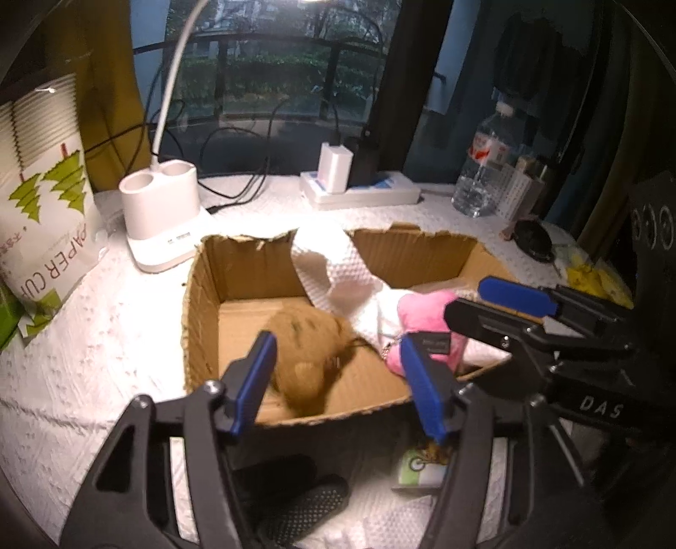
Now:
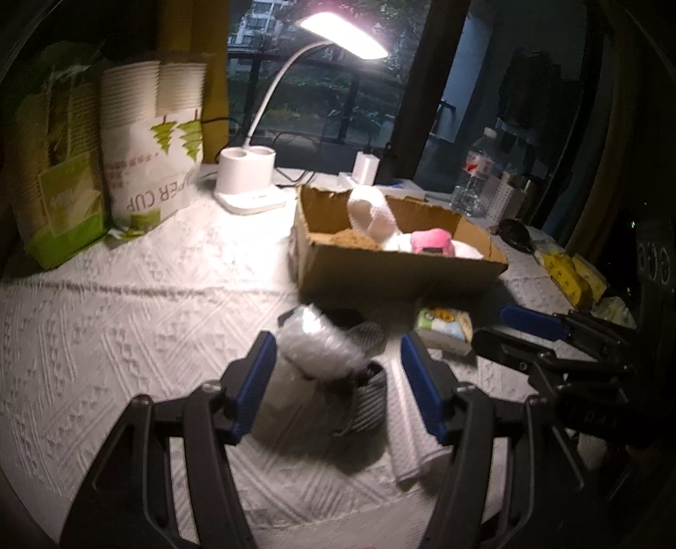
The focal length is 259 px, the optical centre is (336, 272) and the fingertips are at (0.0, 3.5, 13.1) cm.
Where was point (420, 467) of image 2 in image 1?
out of view
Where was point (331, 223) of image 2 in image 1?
[270, 282]
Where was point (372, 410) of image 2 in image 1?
out of view
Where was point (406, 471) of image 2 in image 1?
out of view
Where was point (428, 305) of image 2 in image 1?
[417, 443]
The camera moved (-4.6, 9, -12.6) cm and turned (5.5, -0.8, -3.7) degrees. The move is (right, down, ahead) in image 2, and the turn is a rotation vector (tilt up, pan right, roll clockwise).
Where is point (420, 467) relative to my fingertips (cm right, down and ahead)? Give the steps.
In image 1: out of view, so can't triangulate
Depth: about 13.3 cm
Right of the camera: about 5.8 cm
Down from the camera: about 13.4 cm
Offset = (right, down, depth) - fingertips = (5.8, 13.4, 13.3) - (0.0, 3.5, 13.1) = (5.8, 9.9, 0.2) cm
Is that point where the fingertips would close? no
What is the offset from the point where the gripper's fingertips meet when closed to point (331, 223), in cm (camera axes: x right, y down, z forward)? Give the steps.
In image 1: (270, 282)
Lens distortion: small
With the camera's turn undone = (270, 282) rotated by (-5.5, 0.8, 3.7) degrees = (272, 303)
Shift in y = 303 - 223 = 80 px
Pixels from centre = 303 - 272 = 31 px
Depth = (focal length * move down - pixels from centre * move ahead) / shift = (259 * 9 - 31 * (-12.6)) / 80 = (2331 - (-390.6)) / 80 = 2721.6 / 80 = 34.0 cm
Right of the camera: about -0.6 cm
Down from the camera: about -6.6 cm
Offset = (right, down, depth) - fingertips = (-0.6, -6.6, 34.0) - (0.0, 3.5, 13.1) = (-0.6, -10.1, 20.9) cm
Is that point where the fingertips would close? no
